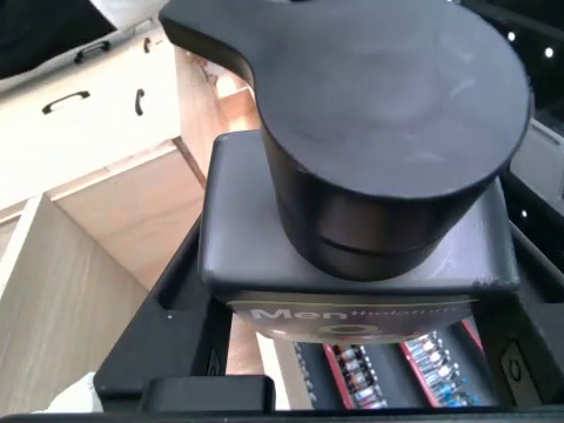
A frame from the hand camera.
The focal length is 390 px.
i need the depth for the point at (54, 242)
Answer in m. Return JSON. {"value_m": 0.661}
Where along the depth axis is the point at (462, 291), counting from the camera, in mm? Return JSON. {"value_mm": 71}
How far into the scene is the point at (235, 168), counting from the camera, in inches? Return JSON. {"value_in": 3.2}
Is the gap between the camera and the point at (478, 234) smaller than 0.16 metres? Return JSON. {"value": true}
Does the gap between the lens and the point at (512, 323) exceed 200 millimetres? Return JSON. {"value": false}
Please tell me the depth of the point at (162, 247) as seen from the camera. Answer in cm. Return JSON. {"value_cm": 84.0}
